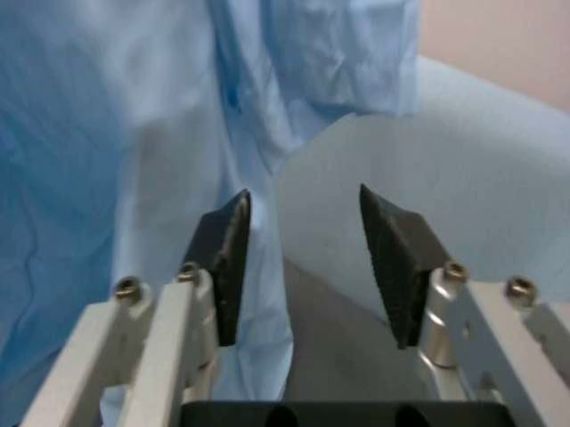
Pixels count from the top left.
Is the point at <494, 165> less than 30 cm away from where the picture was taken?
No
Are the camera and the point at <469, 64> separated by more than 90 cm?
No
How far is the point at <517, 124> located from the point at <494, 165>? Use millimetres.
Looks like 53 mm.
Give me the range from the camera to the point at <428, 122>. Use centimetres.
The depth is 44.6 cm.
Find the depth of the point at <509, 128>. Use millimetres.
Roughly 412 mm from the viewpoint.
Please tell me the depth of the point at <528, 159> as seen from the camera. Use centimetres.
39.9 cm from the camera.
